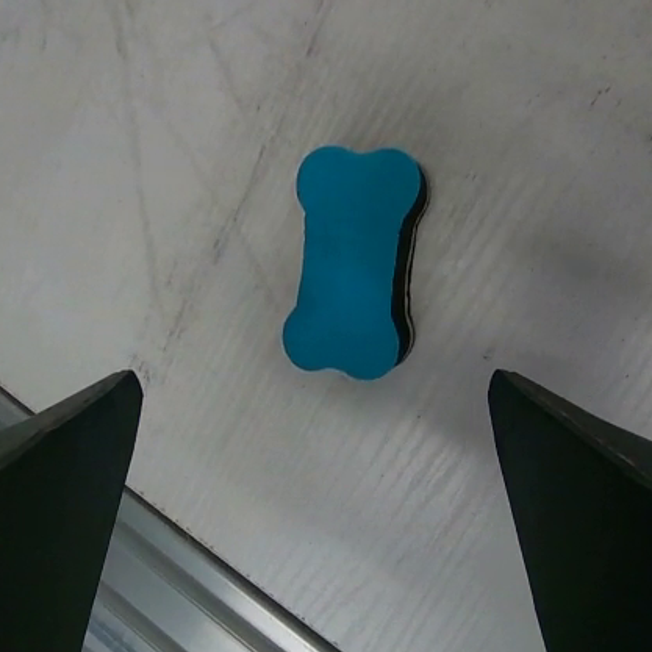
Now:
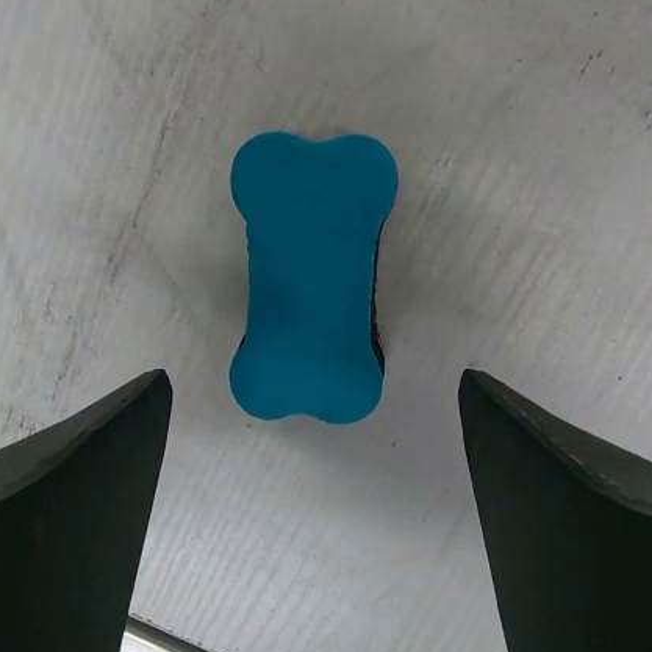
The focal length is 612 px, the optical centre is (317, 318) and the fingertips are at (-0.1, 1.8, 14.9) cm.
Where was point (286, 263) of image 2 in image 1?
[330, 245]
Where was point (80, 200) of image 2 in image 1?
[200, 201]
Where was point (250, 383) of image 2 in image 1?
[297, 341]
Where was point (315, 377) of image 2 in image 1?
[345, 338]
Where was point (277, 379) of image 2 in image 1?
[318, 339]
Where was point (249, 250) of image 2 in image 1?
[305, 235]
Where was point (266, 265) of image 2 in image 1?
[316, 247]
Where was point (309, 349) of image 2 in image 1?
[343, 315]
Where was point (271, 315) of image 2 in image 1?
[316, 287]
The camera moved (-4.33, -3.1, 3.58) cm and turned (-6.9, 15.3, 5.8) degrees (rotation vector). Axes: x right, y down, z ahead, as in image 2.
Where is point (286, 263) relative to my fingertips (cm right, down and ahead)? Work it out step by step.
In image 1: (330, 245)
Lens distortion: small
Corrected for the turn = (330, 245) rotated by (6.9, -15.3, -5.8) degrees = (150, 172)
Parallax in x = 150 - 286 = -136 px
Pixels from centre = 150 - 317 = -167 px
Depth = (focal length × move right - pixels from centre × move ahead) / parallax = (612 × (-4.33) - (-167) × 3.58) / (-136) = (-2649.96 - (-597.86)) / (-136) = -2052.1 / (-136) = 15.1 cm
Right of the camera = (x - centre x) × depth / focal length = (286 - 317) × 15.1 / 612 = -0.8 cm
Down from the camera = (y - centre y) × depth / focal length = (263 - 318) × 15.1 / 612 = -1.4 cm
Offset = (right, down, depth) - fingertips = (-0.8, -1.4, 15.1) - (-0.1, 1.8, 14.9) = (-0.7, -3.2, 0.2) cm
If I closed now, would that point be between the fingertips? no
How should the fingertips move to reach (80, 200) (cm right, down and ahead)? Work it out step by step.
In image 1: (200, 201)
Lens distortion: small
Corrected for the turn = (200, 201) rotated by (6.9, -15.3, -5.8) degrees = (-8, 130)
Parallax in x = -8 - 80 = -88 px
Pixels from centre = -8 - 317 = -325 px
Depth = (focal length × move right - pixels from centre × move ahead) / parallax = (612 × (-4.33) - (-325) × 3.58) / (-88) = (-2649.96 - (-1163.5)) / (-88) = -1486.46 / (-88) = 16.9 cm
Right of the camera = (x - centre x) × depth / focal length = (80 - 317) × 16.9 / 612 = -6.5 cm
Down from the camera = (y - centre y) × depth / focal length = (200 - 318) × 16.9 / 612 = -3.3 cm
Offset = (right, down, depth) - fingertips = (-6.5, -3.3, 16.9) - (-0.1, 1.8, 14.9) = (-6.4, -5.1, 2.0) cm
If I closed now, would that point be between the fingertips? no
